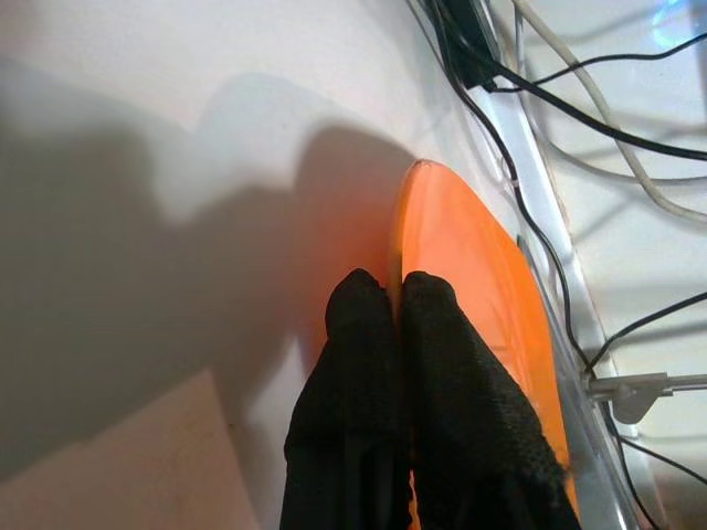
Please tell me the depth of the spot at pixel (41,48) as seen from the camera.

8.1cm from the camera.

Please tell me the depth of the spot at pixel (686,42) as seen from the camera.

37.6cm from the camera.

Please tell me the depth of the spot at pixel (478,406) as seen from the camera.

6.2cm from the camera.

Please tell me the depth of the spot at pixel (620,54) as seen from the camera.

39.1cm from the camera.

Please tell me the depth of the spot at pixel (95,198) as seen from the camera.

8.4cm from the camera.

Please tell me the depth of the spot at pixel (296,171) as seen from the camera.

14.2cm from the camera.

